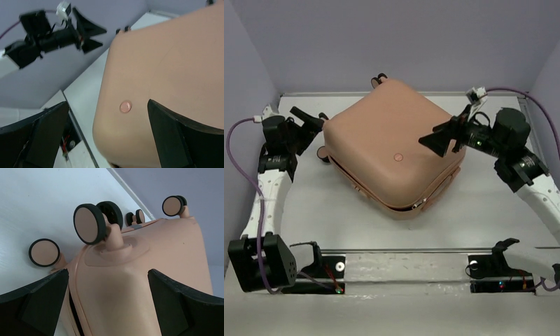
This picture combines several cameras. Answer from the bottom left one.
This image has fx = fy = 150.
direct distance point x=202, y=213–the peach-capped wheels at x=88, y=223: 53.4 centimeters
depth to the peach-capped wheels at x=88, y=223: 18.9 centimeters
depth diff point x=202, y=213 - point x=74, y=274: 33.2 centimeters
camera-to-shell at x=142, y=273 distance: 18.8 centimeters
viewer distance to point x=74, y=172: 38.6 centimeters
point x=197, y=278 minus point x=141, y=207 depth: -26.1 centimeters
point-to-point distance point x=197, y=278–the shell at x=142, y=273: 21.1 centimeters
